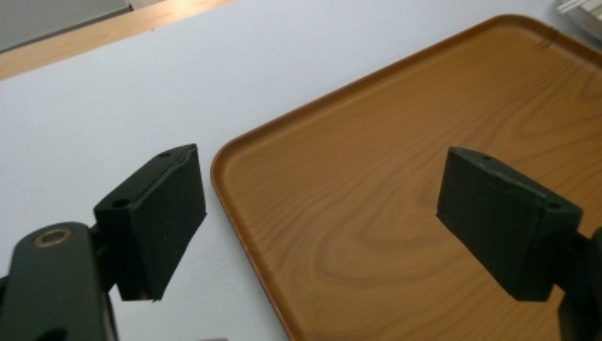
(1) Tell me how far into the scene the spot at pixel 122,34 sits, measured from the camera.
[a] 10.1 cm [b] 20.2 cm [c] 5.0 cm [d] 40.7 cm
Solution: [d]
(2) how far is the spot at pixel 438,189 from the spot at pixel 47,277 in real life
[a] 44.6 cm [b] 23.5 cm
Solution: [b]
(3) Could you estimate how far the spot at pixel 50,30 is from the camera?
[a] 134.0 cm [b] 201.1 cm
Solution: [a]
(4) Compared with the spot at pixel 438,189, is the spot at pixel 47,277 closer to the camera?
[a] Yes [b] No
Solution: [a]
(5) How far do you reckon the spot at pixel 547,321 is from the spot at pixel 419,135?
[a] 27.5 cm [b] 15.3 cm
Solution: [b]
